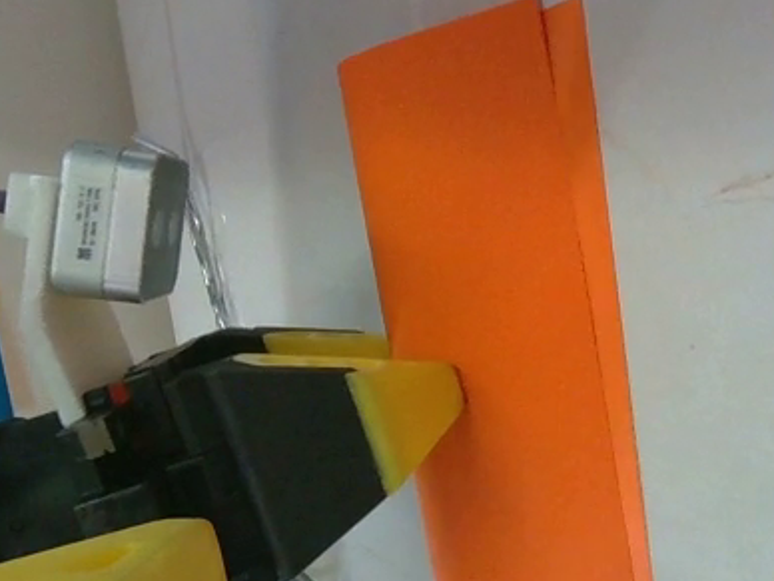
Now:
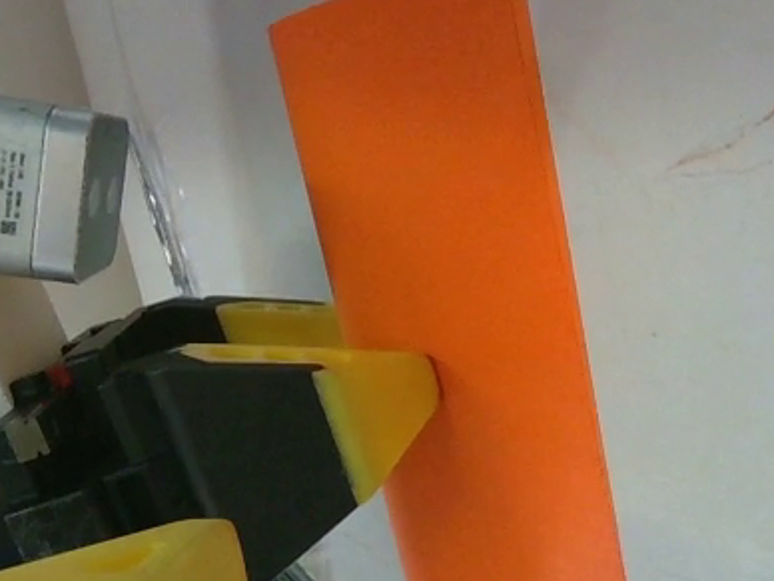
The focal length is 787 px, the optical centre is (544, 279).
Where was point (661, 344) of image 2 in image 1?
[697, 357]
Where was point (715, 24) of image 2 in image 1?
[759, 70]
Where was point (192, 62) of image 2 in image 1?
[247, 93]
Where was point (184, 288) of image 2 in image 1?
[220, 308]
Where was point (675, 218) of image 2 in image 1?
[716, 241]
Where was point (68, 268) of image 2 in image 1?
moved
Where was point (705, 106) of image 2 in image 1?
[747, 141]
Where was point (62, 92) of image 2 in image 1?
[109, 118]
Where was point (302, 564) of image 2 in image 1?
out of view
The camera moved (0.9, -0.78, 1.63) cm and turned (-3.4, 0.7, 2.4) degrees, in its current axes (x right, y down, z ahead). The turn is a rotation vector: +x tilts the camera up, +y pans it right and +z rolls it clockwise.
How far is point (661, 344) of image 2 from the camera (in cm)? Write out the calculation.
Match in image 1: (697, 357)
Lens distortion: small
Without the rotation = (697, 357) rotated by (3.4, -0.7, -2.4) degrees = (689, 304)
Parallax in y = 304 − 344 = -40 px
Pixels from centre = 304 − 279 = 25 px
Depth = (focal length × move down − pixels from centre × move ahead) ÷ parallax = (787 × (-0.78) − 25 × 1.63) ÷ (-40) = (-613.86 − 40.75) ÷ (-40) = -654.61 ÷ (-40) = 16.4 cm
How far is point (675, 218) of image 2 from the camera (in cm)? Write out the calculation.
Match in image 1: (716, 241)
Lens distortion: small
Without the rotation = (716, 241) rotated by (3.4, -0.7, -2.4) degrees = (704, 187)
Parallax in y = 187 − 218 = -31 px
Pixels from centre = 187 − 279 = -92 px
Depth = (focal length × move down − pixels from centre × move ahead) ÷ parallax = (787 × (-0.78) − (-92) × 1.63) ÷ (-31) = (-613.86 − (-149.96)) ÷ (-31) = -463.9 ÷ (-31) = 15.0 cm
